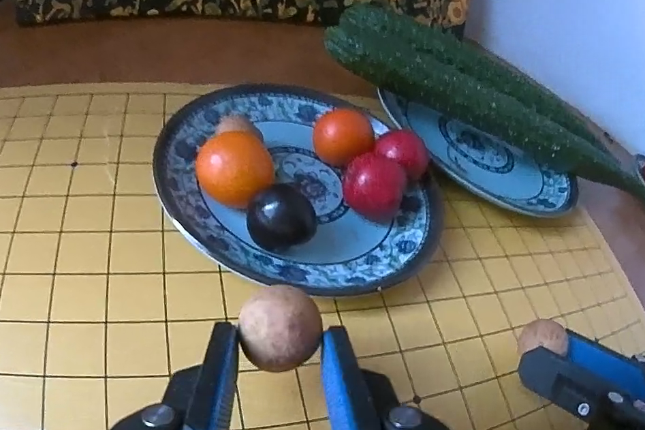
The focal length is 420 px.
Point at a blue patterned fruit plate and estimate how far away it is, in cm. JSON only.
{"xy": [355, 257], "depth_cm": 18.9}
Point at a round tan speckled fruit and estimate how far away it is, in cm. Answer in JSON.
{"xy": [279, 318], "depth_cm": 11.3}
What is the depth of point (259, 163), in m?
0.177
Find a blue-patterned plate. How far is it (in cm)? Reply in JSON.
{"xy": [495, 171], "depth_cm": 26.7}
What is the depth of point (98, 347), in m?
0.141
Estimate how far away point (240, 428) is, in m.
0.134
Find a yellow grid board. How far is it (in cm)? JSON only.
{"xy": [45, 297], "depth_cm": 14.8}
